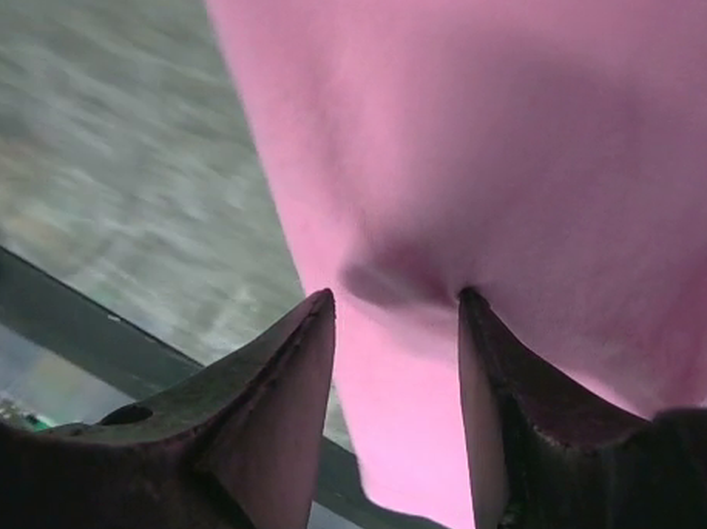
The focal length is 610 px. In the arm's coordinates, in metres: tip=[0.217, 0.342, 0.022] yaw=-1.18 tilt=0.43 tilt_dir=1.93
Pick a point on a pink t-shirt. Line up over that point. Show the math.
Pink t-shirt: at (587, 91)
Spot straight below the gripper: (401, 291)
Error right in the image ~ 0.032 m
Error up in the image ~ 0.066 m
Image right, in the arm's axes = (cos(yaw), sin(yaw)) = (cos(-1.18), sin(-1.18)) = (0.381, -0.925)
Image up, in the arm's axes = (-sin(yaw), cos(yaw)) = (0.925, 0.381)
Move = error right * image right + error up * image up = 0.032 * (0.381, -0.925) + 0.066 * (0.925, 0.381) = (0.073, -0.004) m
Goal = tip + move = (0.217, 0.342) + (0.073, -0.004) = (0.290, 0.338) m
Length of the move = sqrt(0.073**2 + (-0.004)**2) = 0.073 m
Lined up already (within 0.02 m)? 0.073 >= 0.02, so no
